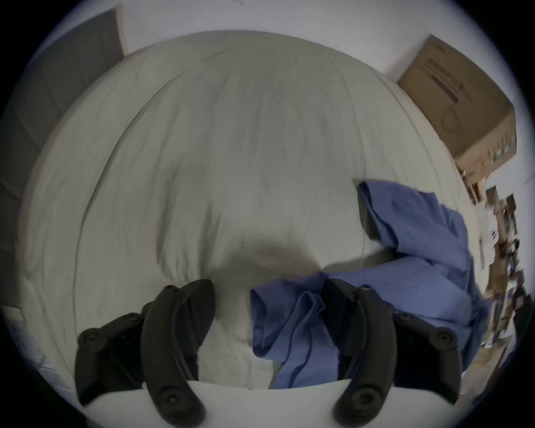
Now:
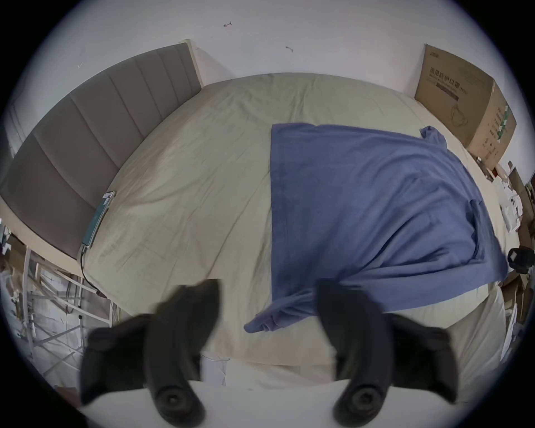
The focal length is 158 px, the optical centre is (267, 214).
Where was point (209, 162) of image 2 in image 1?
out of view
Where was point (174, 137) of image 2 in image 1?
out of view
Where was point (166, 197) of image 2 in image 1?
out of view
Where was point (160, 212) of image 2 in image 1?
out of view
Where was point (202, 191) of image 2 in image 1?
out of view
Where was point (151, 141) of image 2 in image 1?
out of view
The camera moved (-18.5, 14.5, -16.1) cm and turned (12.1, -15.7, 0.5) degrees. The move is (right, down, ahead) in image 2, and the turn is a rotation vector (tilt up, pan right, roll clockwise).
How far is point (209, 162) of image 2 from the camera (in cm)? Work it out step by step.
In image 1: out of view, so can't triangulate
Estimated depth ≈ 28.2 cm
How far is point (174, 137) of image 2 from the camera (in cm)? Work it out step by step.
In image 1: out of view, so can't triangulate
Estimated depth ≈ 37.7 cm
